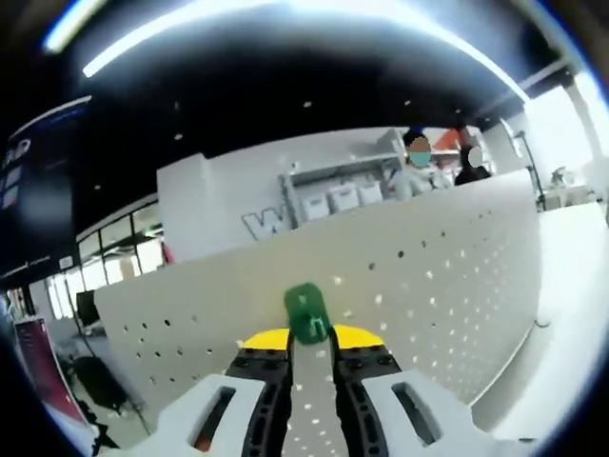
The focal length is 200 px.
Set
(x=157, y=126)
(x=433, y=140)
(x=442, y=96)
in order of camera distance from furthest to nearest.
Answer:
(x=433, y=140), (x=442, y=96), (x=157, y=126)

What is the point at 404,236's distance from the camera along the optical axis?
5.59 inches

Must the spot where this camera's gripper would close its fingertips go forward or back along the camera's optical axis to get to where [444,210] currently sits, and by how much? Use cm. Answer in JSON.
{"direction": "forward", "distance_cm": 2.7}

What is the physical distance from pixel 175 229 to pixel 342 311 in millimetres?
2757

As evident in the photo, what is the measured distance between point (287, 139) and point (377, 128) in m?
1.436

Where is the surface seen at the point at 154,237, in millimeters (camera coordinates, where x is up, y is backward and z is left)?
(-80, -2720, 2619)

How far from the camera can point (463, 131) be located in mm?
3015

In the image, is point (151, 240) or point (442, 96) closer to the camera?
point (442, 96)

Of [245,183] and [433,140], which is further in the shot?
[433,140]

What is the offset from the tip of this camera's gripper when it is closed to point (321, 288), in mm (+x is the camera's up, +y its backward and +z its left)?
(14, -5, -11)

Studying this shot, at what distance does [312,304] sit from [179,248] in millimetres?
2702

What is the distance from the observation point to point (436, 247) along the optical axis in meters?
0.147

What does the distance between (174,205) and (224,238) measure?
86.2 centimetres

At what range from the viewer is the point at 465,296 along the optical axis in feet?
0.502

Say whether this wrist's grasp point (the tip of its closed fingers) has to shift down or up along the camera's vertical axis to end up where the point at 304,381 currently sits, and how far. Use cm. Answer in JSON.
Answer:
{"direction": "down", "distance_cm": 6.2}

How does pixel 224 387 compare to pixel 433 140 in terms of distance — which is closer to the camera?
pixel 224 387

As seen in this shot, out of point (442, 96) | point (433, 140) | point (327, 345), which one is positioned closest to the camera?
point (327, 345)

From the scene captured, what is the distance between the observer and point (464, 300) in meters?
0.153

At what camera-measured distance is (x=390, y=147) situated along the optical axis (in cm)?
240.3

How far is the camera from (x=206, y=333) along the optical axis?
0.115m

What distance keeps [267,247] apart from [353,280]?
2.42 inches

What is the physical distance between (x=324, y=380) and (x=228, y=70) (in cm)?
220.6

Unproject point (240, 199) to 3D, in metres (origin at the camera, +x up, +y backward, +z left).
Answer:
(0.428, -2.469, 0.873)

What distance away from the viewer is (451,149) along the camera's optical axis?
296.0 centimetres

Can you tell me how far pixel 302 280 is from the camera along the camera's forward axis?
12.8cm

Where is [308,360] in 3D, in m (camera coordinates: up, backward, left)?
(-0.092, -0.125, 0.000)

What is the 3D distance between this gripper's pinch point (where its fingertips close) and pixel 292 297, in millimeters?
12
